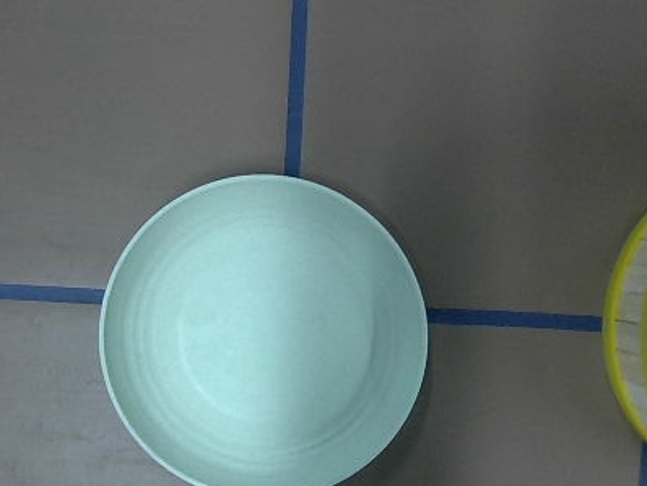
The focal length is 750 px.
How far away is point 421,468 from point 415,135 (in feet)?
0.70

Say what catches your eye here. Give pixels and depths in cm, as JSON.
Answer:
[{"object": "empty light green plate", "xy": [264, 332], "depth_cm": 47.5}]

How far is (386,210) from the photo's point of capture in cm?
48.4

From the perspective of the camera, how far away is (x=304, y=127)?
482 mm

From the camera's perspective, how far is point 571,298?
1.605ft

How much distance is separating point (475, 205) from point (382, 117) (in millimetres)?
81

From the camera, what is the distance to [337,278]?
47.7 centimetres

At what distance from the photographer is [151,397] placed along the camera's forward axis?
1.524ft

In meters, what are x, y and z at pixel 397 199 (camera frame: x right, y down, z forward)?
(0.047, -0.028, 0.485)

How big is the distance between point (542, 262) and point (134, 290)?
0.26 metres

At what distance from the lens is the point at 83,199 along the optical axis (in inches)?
18.65

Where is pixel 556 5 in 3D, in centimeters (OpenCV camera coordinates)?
(14.5, -14.8, 49.2)

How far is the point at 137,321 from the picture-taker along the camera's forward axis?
18.33 inches

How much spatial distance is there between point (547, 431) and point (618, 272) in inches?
4.37

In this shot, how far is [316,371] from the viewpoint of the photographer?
0.48m
